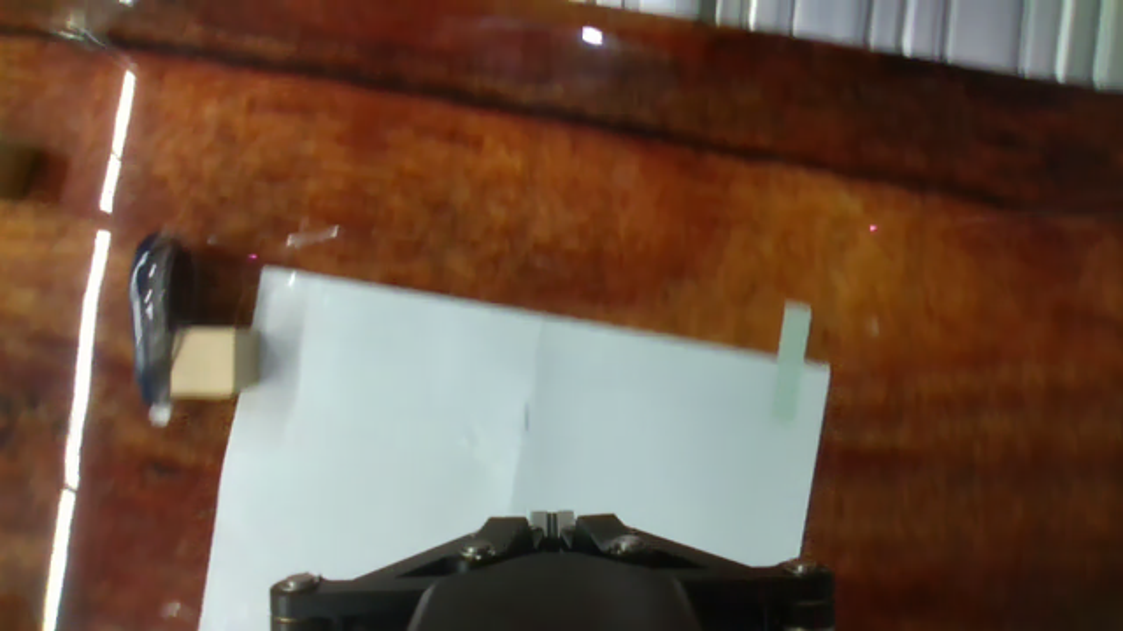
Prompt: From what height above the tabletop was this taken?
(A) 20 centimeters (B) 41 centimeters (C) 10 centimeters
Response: (B)

